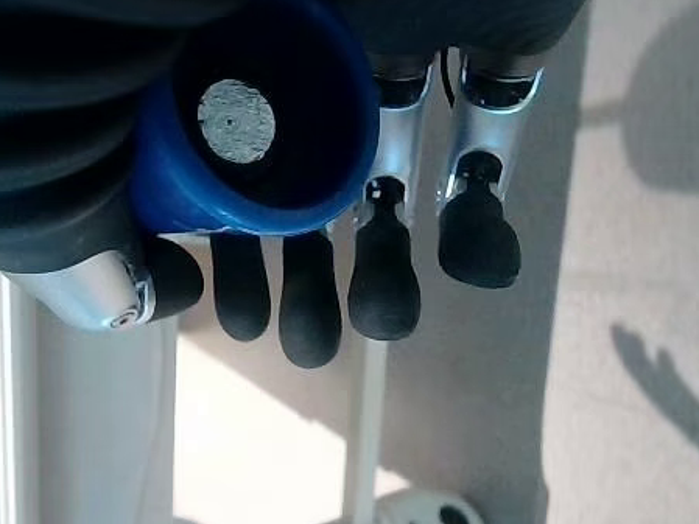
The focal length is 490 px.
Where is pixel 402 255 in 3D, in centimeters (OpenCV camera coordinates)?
(1.3, -0.1, 11.9)

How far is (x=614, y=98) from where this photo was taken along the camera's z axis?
1.623 ft

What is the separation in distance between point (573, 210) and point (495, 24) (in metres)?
0.482

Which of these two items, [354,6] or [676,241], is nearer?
[354,6]

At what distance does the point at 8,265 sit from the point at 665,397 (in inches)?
21.23

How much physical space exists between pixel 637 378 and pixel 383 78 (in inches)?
18.70

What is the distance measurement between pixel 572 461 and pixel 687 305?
192 mm

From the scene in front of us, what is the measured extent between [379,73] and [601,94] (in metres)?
0.461

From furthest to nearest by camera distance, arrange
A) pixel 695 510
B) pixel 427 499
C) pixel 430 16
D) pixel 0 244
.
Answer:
1. pixel 427 499
2. pixel 695 510
3. pixel 430 16
4. pixel 0 244

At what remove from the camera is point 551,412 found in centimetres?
53.0

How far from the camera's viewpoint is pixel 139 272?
81 millimetres

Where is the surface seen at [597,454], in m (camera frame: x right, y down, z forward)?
(0.254, 0.199, 0.499)

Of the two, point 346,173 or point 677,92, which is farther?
point 677,92

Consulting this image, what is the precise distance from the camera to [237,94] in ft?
0.235

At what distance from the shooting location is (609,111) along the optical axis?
0.498 metres

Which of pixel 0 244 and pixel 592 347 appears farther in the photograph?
pixel 592 347

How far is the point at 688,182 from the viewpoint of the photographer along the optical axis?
461 millimetres

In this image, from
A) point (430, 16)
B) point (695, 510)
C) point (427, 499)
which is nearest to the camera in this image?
point (430, 16)

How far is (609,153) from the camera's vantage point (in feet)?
1.639

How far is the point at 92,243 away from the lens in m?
0.068

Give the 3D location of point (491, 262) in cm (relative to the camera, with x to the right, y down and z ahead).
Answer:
(3.1, 0.0, 11.1)

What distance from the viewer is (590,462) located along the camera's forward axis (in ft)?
1.649

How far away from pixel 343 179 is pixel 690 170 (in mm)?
500
